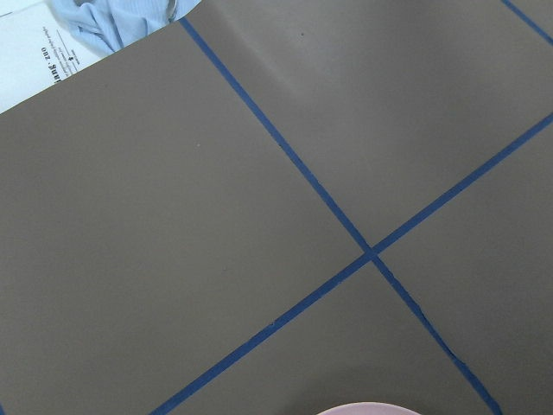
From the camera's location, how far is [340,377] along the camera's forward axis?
16.06 inches

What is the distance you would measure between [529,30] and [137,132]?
544 mm

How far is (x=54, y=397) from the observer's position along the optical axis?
395 mm

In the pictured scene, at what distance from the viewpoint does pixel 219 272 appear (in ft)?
1.44

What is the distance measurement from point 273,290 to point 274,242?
0.172ft

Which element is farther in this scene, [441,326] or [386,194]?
[386,194]

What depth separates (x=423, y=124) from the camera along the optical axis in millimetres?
501

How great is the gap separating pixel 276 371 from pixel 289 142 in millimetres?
260

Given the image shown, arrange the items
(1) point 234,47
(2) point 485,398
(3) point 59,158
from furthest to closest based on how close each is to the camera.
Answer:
1. (1) point 234,47
2. (3) point 59,158
3. (2) point 485,398

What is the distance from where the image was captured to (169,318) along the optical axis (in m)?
0.42

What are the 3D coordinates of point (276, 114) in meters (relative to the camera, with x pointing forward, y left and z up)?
(0.500, 0.001, 0.119)

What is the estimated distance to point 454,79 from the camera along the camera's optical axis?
0.52 meters

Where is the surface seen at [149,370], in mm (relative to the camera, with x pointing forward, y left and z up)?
(405, 128, -162)

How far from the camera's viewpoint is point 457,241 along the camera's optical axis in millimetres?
455

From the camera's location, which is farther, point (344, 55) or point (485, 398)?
point (344, 55)

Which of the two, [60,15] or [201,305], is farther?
[60,15]

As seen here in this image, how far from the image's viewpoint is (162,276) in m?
0.43

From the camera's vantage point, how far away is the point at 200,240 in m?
0.45

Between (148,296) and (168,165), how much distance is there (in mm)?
152

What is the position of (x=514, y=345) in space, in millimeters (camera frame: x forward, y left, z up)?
(421, -250, -143)

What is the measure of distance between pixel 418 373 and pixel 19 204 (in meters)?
0.47

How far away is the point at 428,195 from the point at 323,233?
0.437 ft

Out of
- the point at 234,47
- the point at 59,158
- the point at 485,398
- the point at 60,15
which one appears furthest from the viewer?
the point at 60,15
